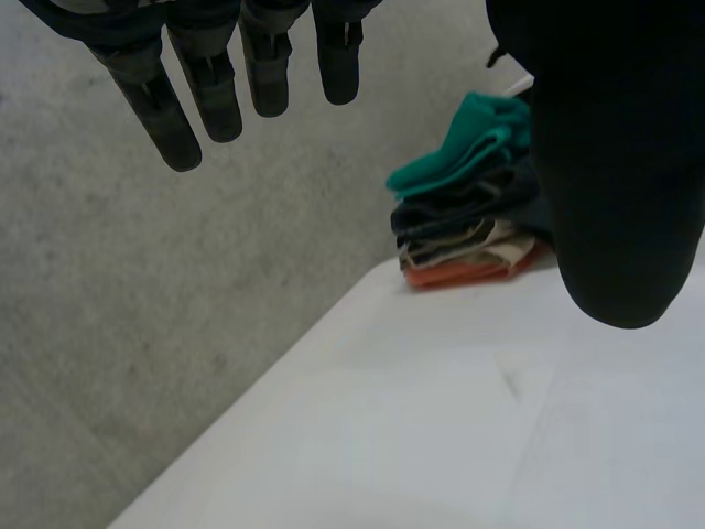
Using depth, how far is the surface at (x=642, y=393) from the surface at (x=387, y=456)? Roughly is fine.
9 inches
Tell me the distance from the camera to the surface at (x=35, y=486). Roughly is fine.
22 inches
How far away does the surface at (x=381, y=252) sit from the point where this was shot? Roughly is fine.
42 inches
Is the surface at (x=237, y=461) or is the surface at (x=642, y=393) the farther one from the camera?
the surface at (x=237, y=461)
